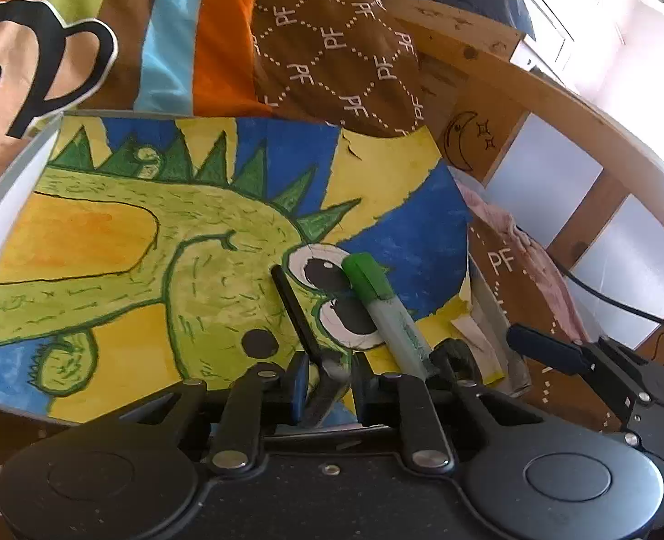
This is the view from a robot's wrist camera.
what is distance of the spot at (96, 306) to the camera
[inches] 6.3 inches
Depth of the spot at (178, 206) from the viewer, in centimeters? 23.5 centimeters
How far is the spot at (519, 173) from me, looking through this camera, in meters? 0.447 meters
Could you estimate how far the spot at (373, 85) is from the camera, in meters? 0.375 meters
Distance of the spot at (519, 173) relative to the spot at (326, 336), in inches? 16.5 inches
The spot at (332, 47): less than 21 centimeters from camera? nope
